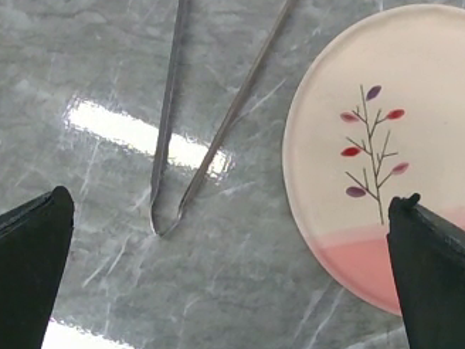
Query: Should the TCP slide left or right to align with the round cream-and-pink plate located at (430, 101)?
Result: Right
Query: How far must I push the gripper forward so the fingertips line up with the round cream-and-pink plate located at (430, 101)?
Result: 18.0 cm
